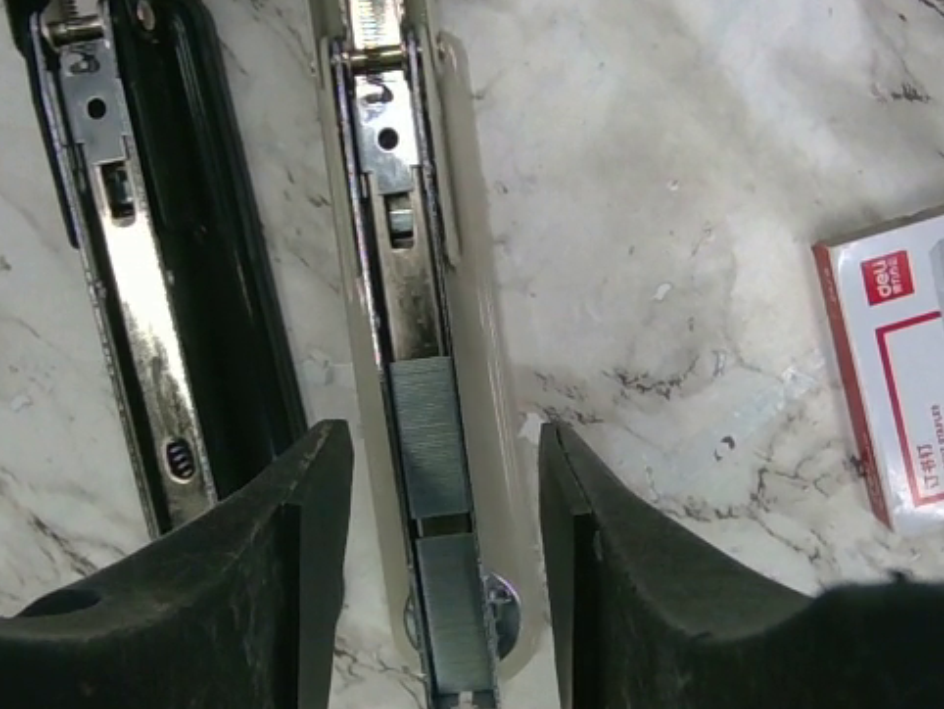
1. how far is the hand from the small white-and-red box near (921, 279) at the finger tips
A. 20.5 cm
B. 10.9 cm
B. 10.9 cm
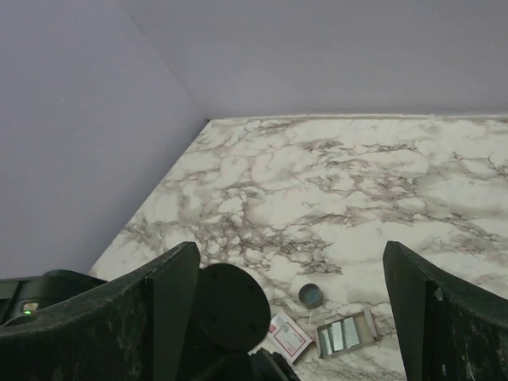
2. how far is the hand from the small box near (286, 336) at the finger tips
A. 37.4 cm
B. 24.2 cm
A. 37.4 cm
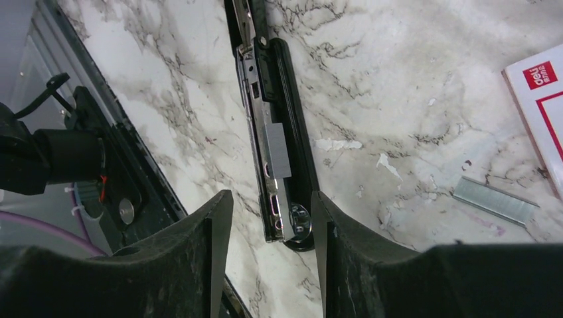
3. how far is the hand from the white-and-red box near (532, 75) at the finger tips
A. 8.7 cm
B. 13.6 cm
B. 13.6 cm
